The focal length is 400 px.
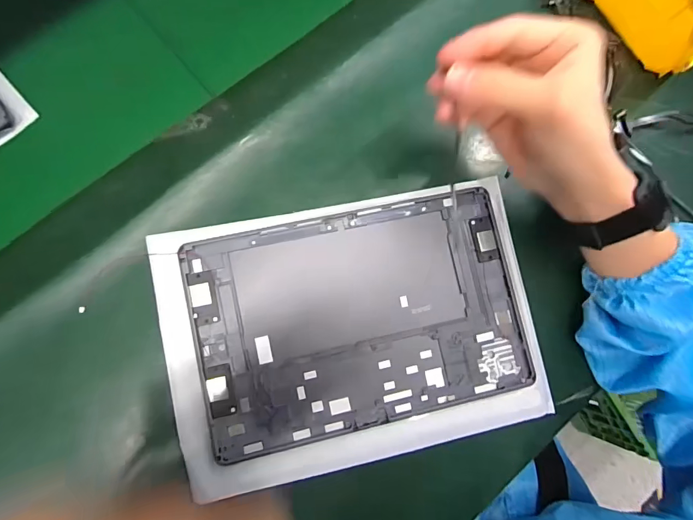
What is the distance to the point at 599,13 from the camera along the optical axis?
1.235ft

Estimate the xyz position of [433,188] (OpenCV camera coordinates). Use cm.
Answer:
(7.3, -6.0, 33.9)

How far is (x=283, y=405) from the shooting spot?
307 millimetres

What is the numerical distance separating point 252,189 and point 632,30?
1.201 feet

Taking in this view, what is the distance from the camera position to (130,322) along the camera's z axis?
0.306 m

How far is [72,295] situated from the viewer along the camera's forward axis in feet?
0.971

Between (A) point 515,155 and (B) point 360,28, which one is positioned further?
(B) point 360,28

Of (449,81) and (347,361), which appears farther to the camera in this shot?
(347,361)

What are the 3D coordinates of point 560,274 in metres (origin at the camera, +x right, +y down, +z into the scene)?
(0.182, 0.012, 0.345)

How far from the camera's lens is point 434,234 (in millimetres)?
335

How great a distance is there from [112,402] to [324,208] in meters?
0.217

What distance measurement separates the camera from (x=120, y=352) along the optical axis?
12.02 inches

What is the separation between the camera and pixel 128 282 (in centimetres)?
30.5

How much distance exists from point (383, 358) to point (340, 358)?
0.034m

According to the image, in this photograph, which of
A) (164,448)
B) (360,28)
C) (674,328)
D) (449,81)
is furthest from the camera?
(360,28)

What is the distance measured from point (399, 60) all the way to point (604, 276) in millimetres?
240

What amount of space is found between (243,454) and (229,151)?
0.234 m

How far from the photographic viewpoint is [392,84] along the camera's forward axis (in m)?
0.345

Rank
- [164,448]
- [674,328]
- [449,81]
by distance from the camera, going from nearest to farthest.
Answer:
[449,81]
[674,328]
[164,448]

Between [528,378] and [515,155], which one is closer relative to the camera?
[515,155]

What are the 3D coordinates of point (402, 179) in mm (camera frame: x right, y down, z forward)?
(47, -67, 340)

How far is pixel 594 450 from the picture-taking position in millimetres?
1073

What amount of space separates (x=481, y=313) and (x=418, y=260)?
6.7 centimetres
